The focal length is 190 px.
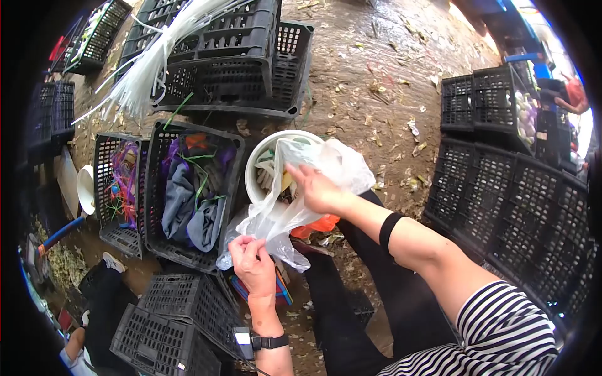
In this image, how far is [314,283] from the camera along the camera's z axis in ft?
2.302

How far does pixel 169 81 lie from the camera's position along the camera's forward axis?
33.2cm

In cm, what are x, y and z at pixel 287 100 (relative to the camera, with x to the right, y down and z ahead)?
(-7.9, -35.5, 65.1)

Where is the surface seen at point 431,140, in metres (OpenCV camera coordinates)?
(0.588, -0.271, 0.766)

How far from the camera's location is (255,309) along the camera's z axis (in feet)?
1.030

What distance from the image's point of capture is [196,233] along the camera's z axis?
18.71 inches

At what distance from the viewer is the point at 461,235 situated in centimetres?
63.8

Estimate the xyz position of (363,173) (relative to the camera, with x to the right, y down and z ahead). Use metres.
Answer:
(0.114, -0.049, 0.396)

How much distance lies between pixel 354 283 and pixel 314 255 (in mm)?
503

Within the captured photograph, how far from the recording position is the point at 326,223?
582mm

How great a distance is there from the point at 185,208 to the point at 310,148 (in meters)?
0.422

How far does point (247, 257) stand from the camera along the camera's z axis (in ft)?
1.081

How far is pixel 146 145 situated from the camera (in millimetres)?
416

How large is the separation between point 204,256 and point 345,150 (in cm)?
57.3

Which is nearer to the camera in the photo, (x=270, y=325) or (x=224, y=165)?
(x=270, y=325)

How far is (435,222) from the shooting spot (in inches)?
32.82

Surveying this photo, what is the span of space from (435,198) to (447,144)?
0.926ft

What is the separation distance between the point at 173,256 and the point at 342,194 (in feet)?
1.885

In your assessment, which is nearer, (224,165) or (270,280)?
(270,280)

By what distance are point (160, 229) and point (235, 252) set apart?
46.3cm
